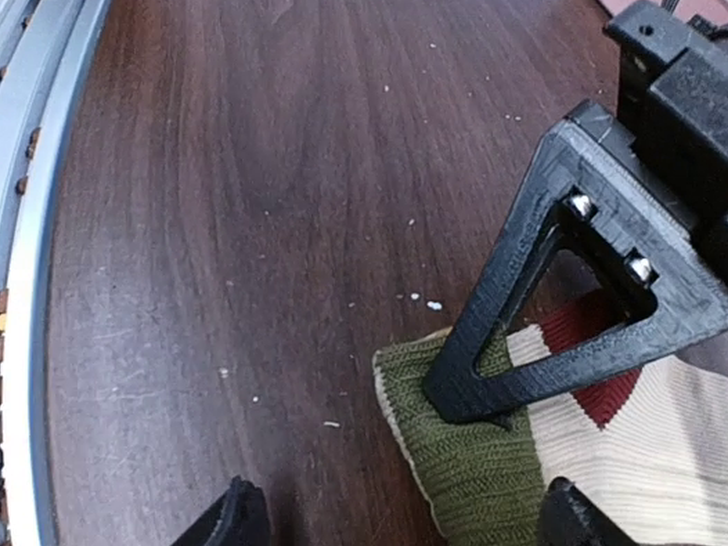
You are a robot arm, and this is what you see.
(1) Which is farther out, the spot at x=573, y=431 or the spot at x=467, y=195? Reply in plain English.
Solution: Depth comparison of the spot at x=573, y=431 and the spot at x=467, y=195: the farther is the spot at x=467, y=195.
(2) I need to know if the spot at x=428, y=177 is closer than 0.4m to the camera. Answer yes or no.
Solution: Yes
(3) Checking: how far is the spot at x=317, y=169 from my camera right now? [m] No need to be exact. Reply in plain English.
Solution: From the lens, the spot at x=317, y=169 is about 0.17m away.
